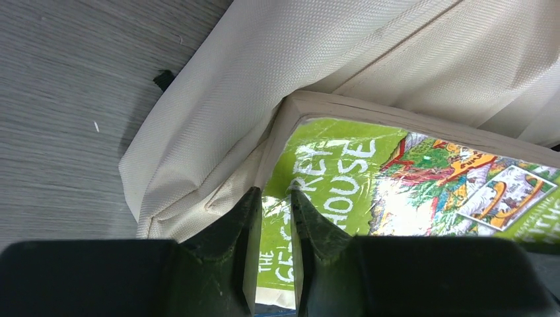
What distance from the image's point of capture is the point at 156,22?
0.456ft

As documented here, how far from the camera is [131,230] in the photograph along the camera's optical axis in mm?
213

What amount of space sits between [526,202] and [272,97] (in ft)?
0.52

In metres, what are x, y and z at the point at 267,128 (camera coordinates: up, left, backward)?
(0.014, 0.006, -0.126)

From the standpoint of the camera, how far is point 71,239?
0.20 m

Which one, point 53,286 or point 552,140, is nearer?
point 53,286

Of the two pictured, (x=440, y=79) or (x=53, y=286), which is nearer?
(x=53, y=286)

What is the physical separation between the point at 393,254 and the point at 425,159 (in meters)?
0.12

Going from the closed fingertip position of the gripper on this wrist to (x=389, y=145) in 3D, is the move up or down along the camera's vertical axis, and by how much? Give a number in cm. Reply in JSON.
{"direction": "up", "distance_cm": 2.5}

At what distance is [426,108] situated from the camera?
0.485 feet

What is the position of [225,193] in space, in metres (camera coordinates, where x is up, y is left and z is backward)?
(-0.016, 0.026, -0.139)

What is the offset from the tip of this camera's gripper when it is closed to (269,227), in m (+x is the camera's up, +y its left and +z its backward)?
(-0.018, 0.003, -0.001)

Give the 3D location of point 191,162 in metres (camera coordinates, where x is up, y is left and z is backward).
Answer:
(-0.001, 0.038, -0.124)

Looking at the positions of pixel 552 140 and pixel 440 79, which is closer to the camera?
pixel 440 79

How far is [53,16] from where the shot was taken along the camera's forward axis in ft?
0.41

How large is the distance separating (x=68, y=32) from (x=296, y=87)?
0.359 feet

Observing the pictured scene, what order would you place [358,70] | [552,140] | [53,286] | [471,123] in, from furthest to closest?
1. [552,140]
2. [471,123]
3. [358,70]
4. [53,286]

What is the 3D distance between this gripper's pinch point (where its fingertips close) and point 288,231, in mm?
23

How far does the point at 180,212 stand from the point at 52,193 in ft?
0.33

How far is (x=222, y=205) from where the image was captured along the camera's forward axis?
0.467ft

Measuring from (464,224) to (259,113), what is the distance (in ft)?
0.47

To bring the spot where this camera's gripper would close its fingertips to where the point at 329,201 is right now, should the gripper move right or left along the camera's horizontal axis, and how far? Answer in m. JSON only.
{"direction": "right", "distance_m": 0.028}

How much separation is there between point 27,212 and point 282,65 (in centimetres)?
18.4

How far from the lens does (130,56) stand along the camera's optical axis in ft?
0.47

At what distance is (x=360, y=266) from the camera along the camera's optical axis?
34 millimetres

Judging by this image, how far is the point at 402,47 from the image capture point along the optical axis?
128 millimetres

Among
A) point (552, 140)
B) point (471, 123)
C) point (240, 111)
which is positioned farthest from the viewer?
point (552, 140)
